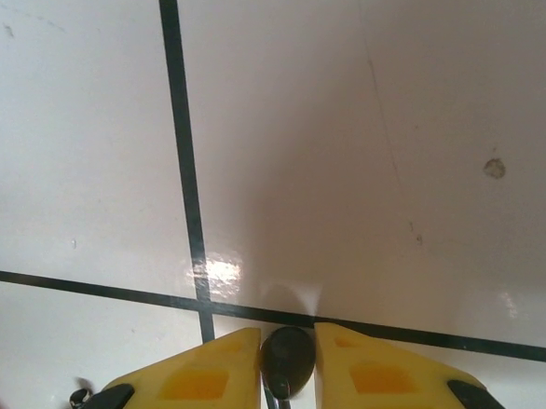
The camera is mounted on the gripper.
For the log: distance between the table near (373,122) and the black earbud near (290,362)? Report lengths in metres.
0.058 m
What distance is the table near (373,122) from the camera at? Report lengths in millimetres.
70 mm
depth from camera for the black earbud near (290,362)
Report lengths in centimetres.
8.7 cm
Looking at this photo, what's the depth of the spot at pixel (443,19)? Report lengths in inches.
2.4 in
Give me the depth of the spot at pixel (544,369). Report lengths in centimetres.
7.9 cm
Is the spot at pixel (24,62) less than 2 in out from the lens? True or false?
false
